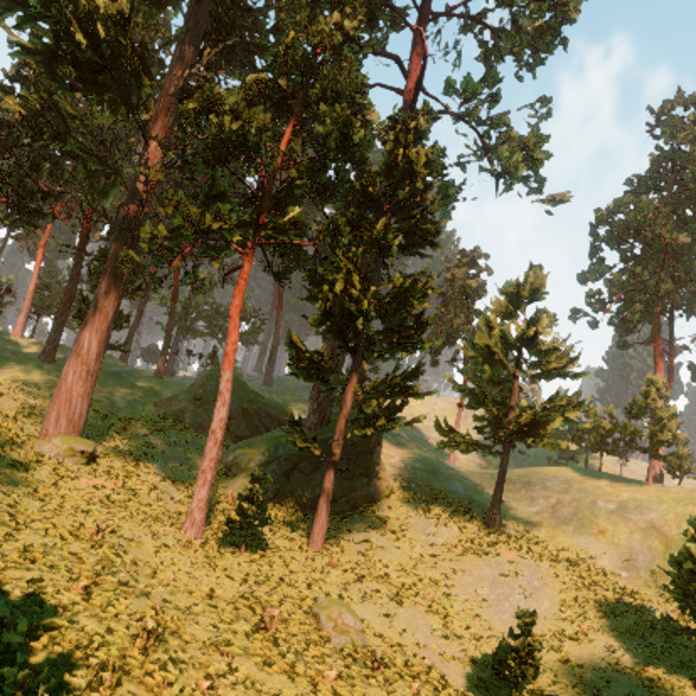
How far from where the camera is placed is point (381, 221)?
26.9 m

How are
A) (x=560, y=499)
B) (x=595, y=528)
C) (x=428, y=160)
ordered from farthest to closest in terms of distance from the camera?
(x=560, y=499), (x=595, y=528), (x=428, y=160)

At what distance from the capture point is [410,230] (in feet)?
95.4

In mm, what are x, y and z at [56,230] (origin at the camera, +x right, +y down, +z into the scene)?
(-42766, -17115, 75823)

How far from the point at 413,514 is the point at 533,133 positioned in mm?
23799

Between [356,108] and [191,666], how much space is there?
26938mm

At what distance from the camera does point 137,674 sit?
11.4 m

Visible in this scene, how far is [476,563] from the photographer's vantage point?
26926 millimetres

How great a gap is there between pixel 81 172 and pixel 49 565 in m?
27.9

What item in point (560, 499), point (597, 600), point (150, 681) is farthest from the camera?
point (560, 499)

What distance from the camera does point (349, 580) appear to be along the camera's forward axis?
23242 mm

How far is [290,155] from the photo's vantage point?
27994mm

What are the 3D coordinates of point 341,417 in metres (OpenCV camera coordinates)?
(-0.44, 3.56, 27.30)

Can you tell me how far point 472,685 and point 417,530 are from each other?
11924 mm

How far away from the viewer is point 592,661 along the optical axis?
857 inches

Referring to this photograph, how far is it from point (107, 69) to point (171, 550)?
23.0m

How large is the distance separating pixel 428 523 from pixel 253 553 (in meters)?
12.4

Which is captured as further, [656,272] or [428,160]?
[656,272]

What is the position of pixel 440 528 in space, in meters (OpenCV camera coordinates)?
(5.18, 10.40, 31.16)

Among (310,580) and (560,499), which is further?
(560,499)

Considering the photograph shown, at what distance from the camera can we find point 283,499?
30.1m

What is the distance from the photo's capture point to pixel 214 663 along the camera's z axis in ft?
45.1

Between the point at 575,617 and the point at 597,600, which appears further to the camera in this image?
the point at 597,600
